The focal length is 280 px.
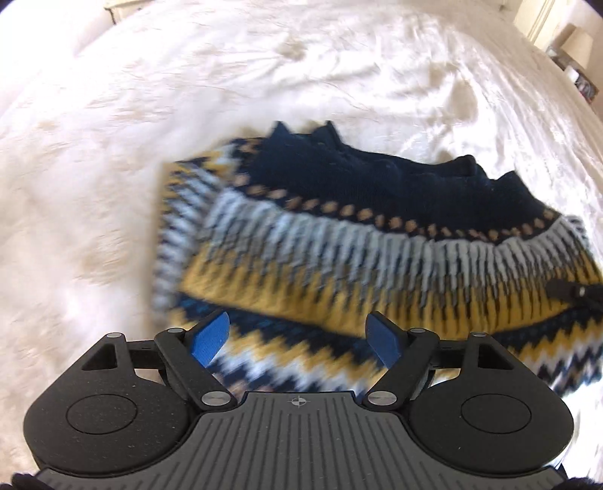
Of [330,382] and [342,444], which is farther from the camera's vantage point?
[330,382]

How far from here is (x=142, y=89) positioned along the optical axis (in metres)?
0.282

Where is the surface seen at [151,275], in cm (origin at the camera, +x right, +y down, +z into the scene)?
(-11.7, 1.9, 19.9)

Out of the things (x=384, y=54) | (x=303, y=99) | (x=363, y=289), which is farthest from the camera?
(x=384, y=54)

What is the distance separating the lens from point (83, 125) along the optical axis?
242 millimetres

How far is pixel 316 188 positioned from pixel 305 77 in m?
0.187

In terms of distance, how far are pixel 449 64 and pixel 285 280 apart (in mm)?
542

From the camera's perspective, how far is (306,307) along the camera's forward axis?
19.4 centimetres

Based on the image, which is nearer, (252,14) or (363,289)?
(363,289)

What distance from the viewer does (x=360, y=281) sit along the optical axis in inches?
8.05

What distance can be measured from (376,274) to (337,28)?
48.4cm

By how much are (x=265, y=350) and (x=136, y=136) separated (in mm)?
253

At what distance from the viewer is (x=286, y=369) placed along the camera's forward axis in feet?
0.576

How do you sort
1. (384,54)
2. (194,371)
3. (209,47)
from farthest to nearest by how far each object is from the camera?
(384,54) → (209,47) → (194,371)

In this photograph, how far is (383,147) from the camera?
274 mm

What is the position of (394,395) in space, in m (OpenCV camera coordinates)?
(0.024, 0.036, 0.061)

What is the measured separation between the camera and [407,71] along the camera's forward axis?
0.364 m

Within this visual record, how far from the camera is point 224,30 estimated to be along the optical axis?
1.192 ft

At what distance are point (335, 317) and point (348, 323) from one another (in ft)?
0.034

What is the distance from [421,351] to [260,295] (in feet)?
0.433

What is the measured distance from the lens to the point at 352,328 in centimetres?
18.9

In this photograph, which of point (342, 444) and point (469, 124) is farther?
point (469, 124)

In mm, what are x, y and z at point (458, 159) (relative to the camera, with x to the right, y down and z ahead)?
(178, -103, 266)
